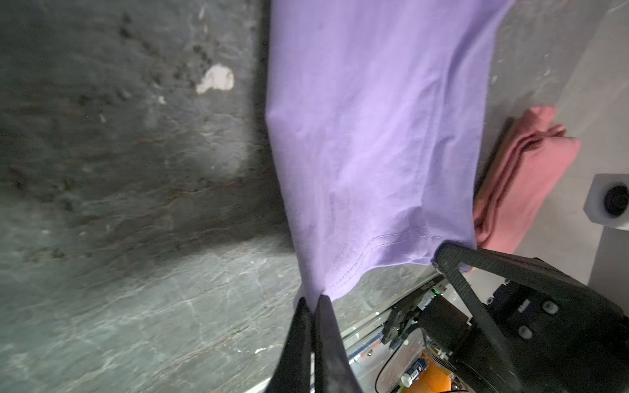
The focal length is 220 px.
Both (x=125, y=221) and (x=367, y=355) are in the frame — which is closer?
(x=125, y=221)

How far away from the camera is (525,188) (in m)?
0.31

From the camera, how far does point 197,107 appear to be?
0.248ft

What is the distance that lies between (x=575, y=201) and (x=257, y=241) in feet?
2.18

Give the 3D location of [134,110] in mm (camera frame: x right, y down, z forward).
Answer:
(-54, -22, 66)

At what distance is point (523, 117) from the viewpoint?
0.28 m

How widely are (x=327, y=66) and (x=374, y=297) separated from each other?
0.24 metres

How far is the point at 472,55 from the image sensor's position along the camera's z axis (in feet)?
0.41

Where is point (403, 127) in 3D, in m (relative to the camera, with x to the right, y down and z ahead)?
(0.051, -0.032, 0.124)

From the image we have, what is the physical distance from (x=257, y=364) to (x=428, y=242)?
0.496 feet

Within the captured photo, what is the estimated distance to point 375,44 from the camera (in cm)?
9.4

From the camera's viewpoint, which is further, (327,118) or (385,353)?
(385,353)

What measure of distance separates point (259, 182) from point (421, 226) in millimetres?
125

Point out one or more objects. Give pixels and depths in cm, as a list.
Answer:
- salmon-pink t-shirt [521,170]: 28.7 cm
- lavender t-shirt [374,136]: 11.5 cm

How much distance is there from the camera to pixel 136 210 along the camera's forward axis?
0.252 ft

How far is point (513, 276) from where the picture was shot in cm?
13.8

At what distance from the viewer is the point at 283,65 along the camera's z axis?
83 mm

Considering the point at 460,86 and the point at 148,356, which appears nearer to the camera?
the point at 148,356
